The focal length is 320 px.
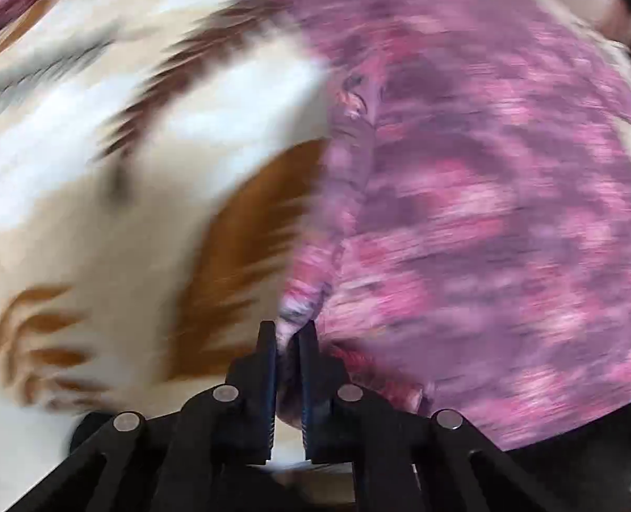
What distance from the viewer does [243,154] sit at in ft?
0.514

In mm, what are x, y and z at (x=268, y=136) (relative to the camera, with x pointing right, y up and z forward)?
(-24, 64, 162)

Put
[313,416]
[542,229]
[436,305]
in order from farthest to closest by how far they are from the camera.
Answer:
[542,229] > [436,305] > [313,416]

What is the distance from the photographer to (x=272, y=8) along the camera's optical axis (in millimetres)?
186

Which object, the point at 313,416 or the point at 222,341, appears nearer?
the point at 313,416

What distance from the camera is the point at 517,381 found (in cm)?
15.5

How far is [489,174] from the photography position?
0.179 m

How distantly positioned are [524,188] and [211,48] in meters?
0.228

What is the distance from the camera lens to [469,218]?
6.58 inches

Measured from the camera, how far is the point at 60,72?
14.6 centimetres

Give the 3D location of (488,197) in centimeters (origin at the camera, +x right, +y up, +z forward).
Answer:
(10.6, 3.4, 17.4)

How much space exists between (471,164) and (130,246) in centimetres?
19.7

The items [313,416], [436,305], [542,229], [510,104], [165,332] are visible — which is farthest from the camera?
[510,104]

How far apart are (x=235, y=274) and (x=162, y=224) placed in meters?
0.043

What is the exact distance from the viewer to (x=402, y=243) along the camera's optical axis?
159 millimetres

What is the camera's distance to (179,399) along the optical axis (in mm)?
132

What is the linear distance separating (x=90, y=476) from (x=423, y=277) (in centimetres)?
15.6

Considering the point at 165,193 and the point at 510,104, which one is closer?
the point at 165,193

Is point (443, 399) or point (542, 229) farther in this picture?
point (542, 229)

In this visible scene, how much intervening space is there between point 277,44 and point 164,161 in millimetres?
110

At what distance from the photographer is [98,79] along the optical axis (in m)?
0.149

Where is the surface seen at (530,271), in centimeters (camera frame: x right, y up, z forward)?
(13.5, -1.1, 17.0)

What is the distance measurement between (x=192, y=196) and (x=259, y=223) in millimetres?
36
